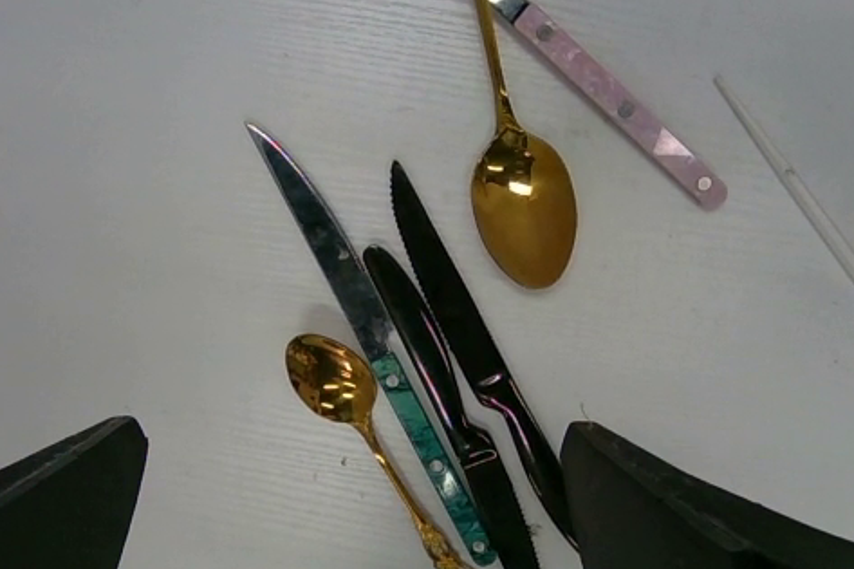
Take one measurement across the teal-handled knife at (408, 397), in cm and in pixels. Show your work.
Actual size ≈ 22.1 cm
Opposite edges: (276, 141), (492, 560)
Size in pixels = √((492 − 276)² + (560 − 141)²) = 471 px
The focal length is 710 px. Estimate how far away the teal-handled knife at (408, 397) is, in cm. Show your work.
Distance from the camera = focal length × actual size / size in pixels = 710 × 22.1 / 471 = 33.3 cm
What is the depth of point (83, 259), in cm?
33.5
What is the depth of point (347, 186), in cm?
31.6
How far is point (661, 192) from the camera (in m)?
0.304
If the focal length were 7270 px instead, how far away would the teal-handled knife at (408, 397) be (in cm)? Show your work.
Distance from the camera = focal length × actual size / size in pixels = 7270 × 22.1 / 471 = 341.1 cm
